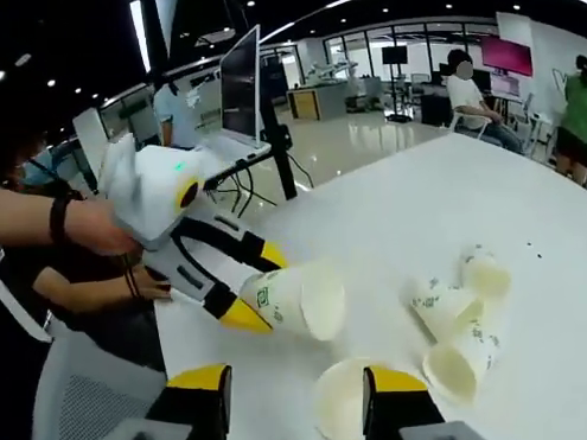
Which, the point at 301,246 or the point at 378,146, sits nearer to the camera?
the point at 301,246

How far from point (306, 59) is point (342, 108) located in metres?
2.127

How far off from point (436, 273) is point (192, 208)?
0.342 metres

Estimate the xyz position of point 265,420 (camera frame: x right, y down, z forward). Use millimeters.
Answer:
(-32, 216, 205)

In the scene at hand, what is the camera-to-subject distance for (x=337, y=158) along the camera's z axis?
8.559ft

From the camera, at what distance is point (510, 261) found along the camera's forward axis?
11.83 inches

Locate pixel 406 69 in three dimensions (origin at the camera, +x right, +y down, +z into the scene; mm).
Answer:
(2163, -3029, 3891)

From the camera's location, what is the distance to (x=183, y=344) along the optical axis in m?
0.310

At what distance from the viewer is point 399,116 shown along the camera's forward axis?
3531mm

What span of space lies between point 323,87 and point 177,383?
452.1cm

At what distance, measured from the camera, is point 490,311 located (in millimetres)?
246

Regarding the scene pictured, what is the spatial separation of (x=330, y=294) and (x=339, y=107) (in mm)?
4579

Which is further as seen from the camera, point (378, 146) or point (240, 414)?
point (378, 146)

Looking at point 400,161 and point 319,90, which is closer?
point 400,161

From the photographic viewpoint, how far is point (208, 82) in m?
4.802

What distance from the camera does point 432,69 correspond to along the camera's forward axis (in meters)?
3.490

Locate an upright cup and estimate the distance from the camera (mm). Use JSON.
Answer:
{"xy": [339, 400], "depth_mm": 146}

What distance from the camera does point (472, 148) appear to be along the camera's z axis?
0.717 metres
